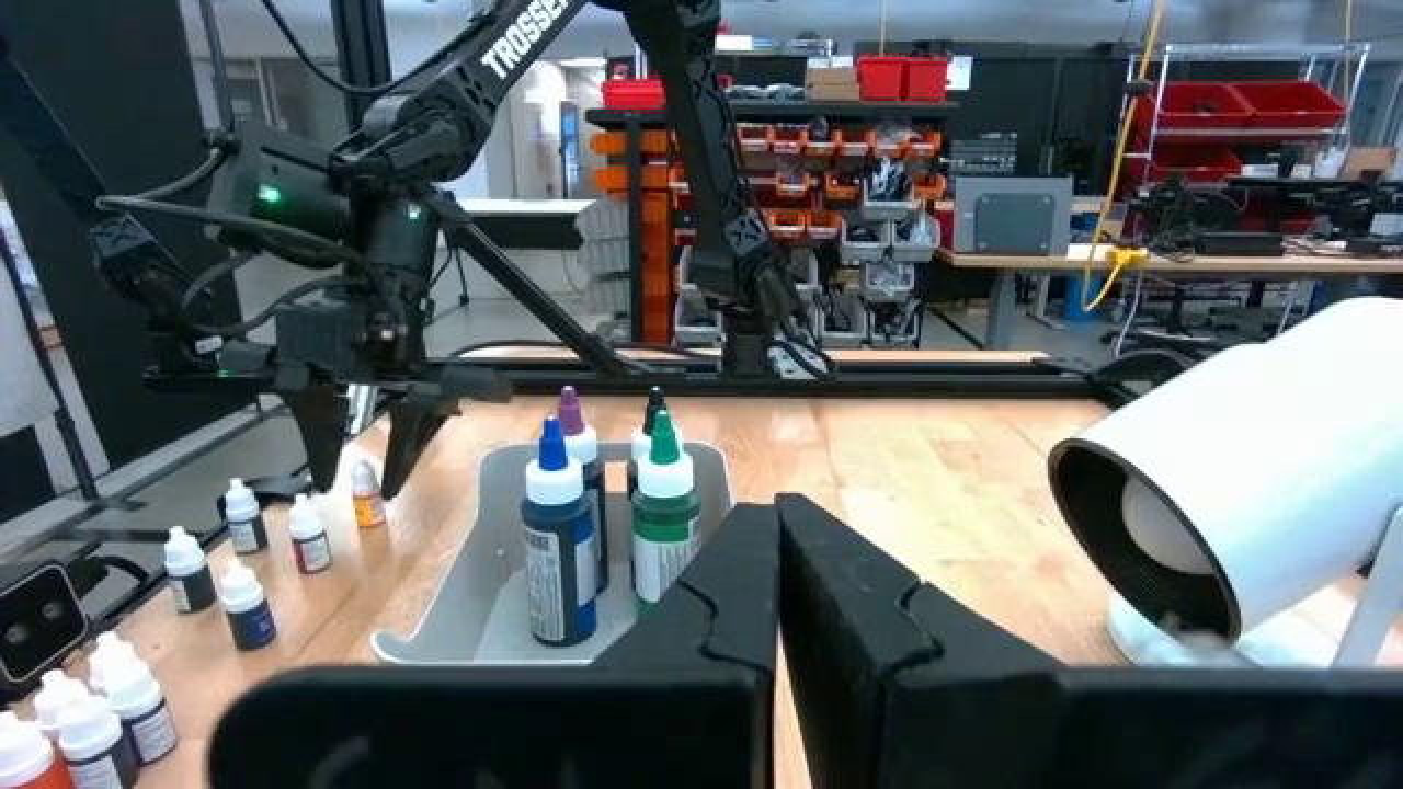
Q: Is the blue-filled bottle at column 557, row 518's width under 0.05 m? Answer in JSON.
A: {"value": true}
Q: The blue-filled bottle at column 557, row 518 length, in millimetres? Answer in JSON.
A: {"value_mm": 115}
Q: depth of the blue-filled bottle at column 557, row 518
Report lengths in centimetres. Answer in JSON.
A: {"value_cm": 34.0}
